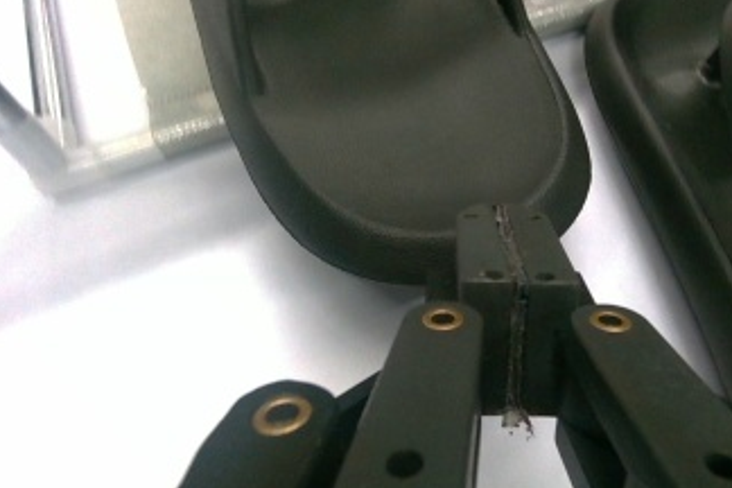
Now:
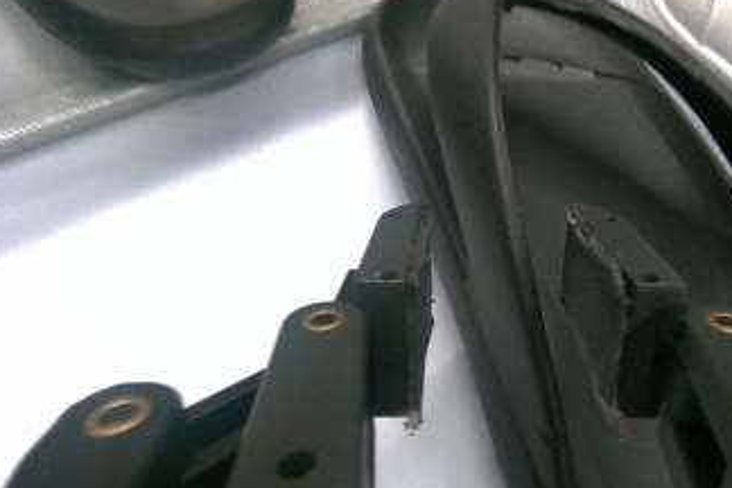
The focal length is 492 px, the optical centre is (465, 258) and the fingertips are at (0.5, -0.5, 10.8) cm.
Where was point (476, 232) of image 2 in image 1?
out of view
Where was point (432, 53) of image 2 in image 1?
[729, 67]
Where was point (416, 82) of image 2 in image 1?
[657, 96]
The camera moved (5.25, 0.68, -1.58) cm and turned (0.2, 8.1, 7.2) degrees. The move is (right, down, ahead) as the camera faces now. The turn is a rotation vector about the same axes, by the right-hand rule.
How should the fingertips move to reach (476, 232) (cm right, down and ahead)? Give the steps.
Same point in image 1: out of view, so can't triangulate
Estimated depth ~ 12.4 cm
Right of the camera = (x - centre x) * depth / focal length = (476 - 465) * 12.4 / 492 = 0.3 cm
Down from the camera = (y - centre y) * depth / focal length = (232 - 258) * 12.4 / 492 = -0.7 cm
Offset = (right, down, depth) - fingertips = (0.3, -0.7, 12.4) - (0.5, -0.5, 10.8) = (-0.2, -0.2, 1.6) cm
Is that point where the fingertips would close? no
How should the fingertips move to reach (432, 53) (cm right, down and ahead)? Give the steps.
Same point in image 1: (729, 67)
Lens distortion: small
With the camera's turn undone = (729, 67) rotated by (-0.2, -8.1, -7.2) degrees = (621, 55)
Disparity in x = 621 - 432 = 189 px
Pixels from centre = 621 - 465 = 156 px
Depth = (focal length * move right - pixels from centre * move ahead) / disparity = (492 * 5.25 - 156 * (-1.58)) / 189 = (2583 - (-246.48)) / 189 = 2829.48 / 189 = 15.0 cm
Right of the camera = (x - centre x) * depth / focal length = (432 - 465) * 15.0 / 492 = -1.0 cm
Down from the camera = (y - centre y) * depth / focal length = (53 - 258) * 15.0 / 492 = -6.2 cm
Offset = (right, down, depth) - fingertips = (-1.0, -6.2, 15.0) - (0.5, -0.5, 10.8) = (-1.5, -5.7, 4.2) cm
Is that point where the fingertips would close? no
